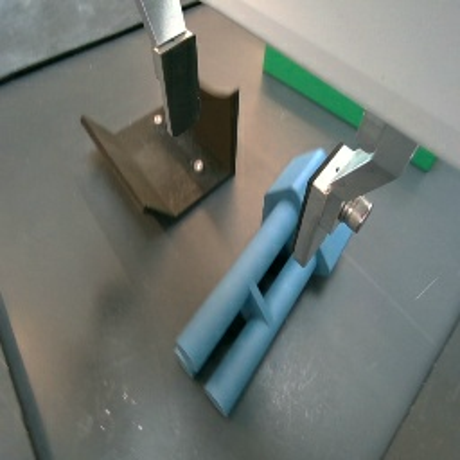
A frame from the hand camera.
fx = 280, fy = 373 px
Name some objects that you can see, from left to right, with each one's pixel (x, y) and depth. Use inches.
dark brown metal bracket: [164, 173]; 11.2 in
blue plastic double tube: [239, 291]; 7.0 in
green block: [277, 65]; 14.8 in

